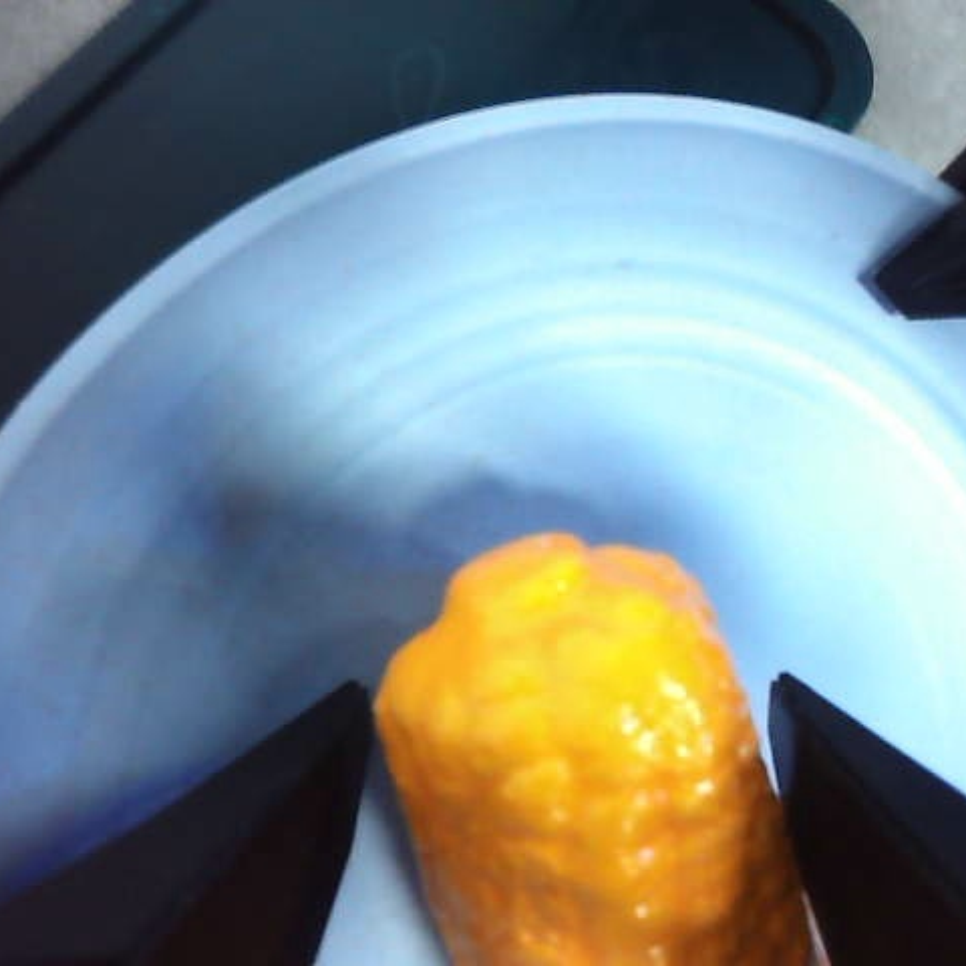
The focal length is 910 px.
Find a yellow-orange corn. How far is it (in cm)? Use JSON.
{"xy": [588, 775], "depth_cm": 10.0}
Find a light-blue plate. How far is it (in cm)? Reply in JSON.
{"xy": [719, 363], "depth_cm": 14.9}
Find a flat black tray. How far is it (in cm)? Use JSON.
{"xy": [316, 101], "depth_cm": 24.1}
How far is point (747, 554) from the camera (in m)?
0.153
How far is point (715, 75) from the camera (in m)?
0.264
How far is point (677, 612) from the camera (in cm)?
10.9
